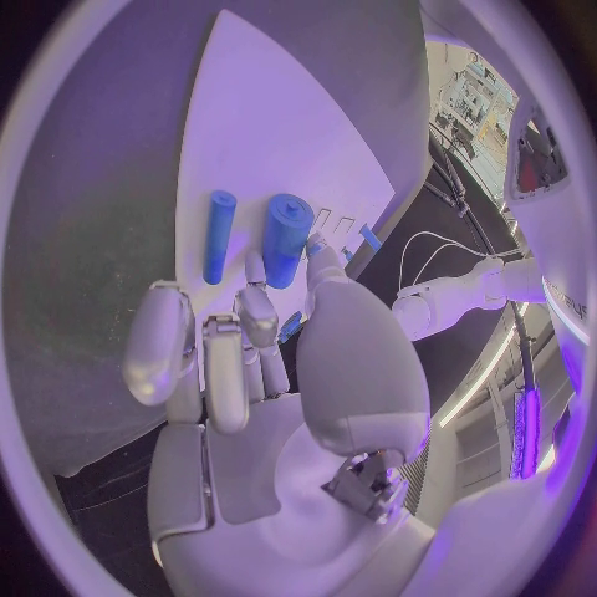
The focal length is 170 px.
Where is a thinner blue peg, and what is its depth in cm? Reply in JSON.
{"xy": [219, 236], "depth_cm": 8.4}
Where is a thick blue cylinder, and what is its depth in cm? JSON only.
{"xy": [285, 239], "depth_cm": 10.9}
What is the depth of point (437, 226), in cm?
54.5
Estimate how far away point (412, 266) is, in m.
0.627
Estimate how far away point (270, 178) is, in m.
0.100
